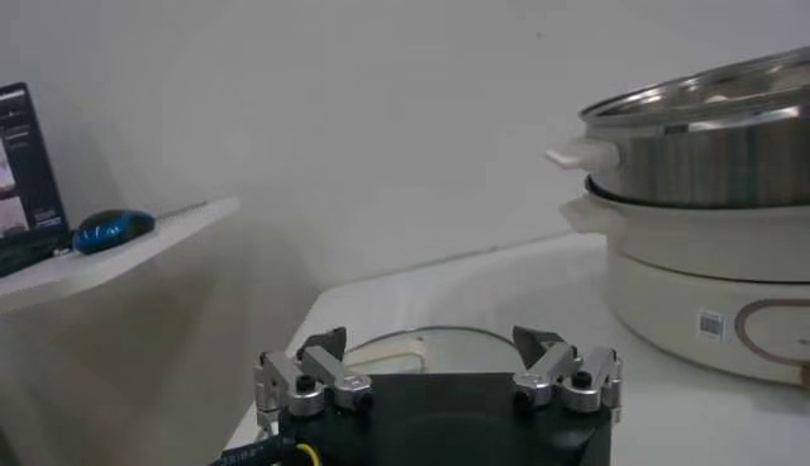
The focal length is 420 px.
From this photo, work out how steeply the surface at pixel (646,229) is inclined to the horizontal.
About 83°

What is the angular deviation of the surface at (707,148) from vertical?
About 2°

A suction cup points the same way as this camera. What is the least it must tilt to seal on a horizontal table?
About 75°

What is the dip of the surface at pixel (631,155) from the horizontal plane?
About 90°

